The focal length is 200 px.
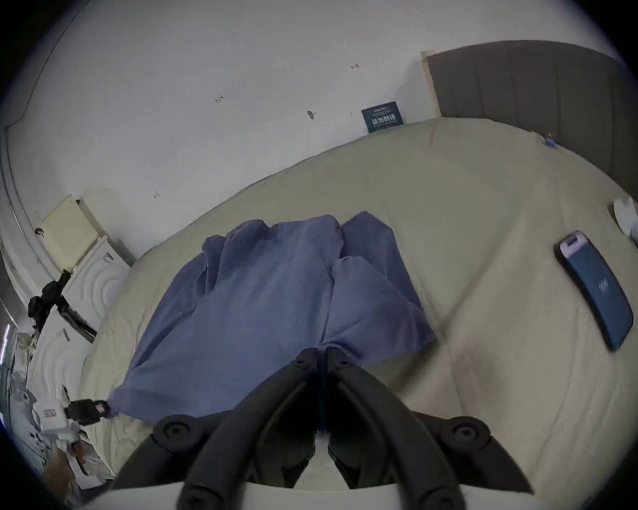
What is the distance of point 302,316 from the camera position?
0.627ft

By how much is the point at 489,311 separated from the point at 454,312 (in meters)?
0.04

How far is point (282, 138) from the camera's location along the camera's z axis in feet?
2.75

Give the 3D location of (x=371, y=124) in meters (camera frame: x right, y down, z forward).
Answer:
(0.241, -0.616, 0.805)

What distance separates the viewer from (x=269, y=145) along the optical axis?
33.61 inches

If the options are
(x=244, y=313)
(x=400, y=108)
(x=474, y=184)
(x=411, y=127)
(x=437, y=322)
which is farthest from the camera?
(x=400, y=108)

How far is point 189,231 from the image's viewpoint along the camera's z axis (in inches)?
32.77

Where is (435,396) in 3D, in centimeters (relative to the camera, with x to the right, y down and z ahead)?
(8.8, 10.7, 11.2)

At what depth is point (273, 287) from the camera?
0.767 ft

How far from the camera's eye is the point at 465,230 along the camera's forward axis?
0.671ft

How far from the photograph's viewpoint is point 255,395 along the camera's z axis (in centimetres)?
6.2

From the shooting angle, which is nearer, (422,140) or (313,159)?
(422,140)

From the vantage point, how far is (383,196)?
1.087 ft

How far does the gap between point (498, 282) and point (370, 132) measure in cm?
91.5

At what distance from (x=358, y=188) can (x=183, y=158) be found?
0.97 metres

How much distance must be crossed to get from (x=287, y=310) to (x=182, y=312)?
21.6 cm

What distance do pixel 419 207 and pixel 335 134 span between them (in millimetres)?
757

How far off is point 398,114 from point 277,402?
1.08 metres

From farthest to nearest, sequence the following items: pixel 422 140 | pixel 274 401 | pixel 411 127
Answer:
pixel 411 127 → pixel 422 140 → pixel 274 401

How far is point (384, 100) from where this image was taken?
0.73 m

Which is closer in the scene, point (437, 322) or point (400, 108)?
point (437, 322)

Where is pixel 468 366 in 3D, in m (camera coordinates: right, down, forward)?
(0.118, 0.088, 0.115)

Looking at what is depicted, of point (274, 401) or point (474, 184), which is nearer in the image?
point (274, 401)
